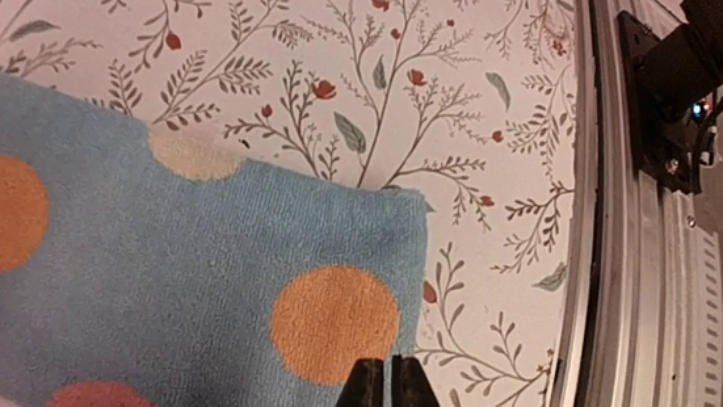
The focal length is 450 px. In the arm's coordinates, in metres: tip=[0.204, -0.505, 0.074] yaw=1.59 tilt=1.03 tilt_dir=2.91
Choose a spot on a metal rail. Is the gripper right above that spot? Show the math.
Metal rail: at (614, 235)
Spot straight below the gripper: (324, 377)
Gap right in the picture ~ 0.186 m
Gap up in the picture ~ 0.078 m
Picture right, in the arm's axes = (cos(yaw), sin(yaw)) = (cos(1.59), sin(1.59)) = (-0.019, 1.000)
Picture up, in the arm's axes = (-sin(yaw), cos(yaw)) = (-1.000, -0.019)
Move = gap right * picture right + gap up * picture up = 0.186 * (-0.019, 1.000) + 0.078 * (-1.000, -0.019) = (-0.082, 0.185) m
Goal = tip + move = (0.204, -0.505) + (-0.082, 0.185) = (0.122, -0.320) m
Distance to move = sqrt((-0.082)**2 + 0.185**2) = 0.202 m
Lined up (within 0.02 m)? 0.202 >= 0.02, so no
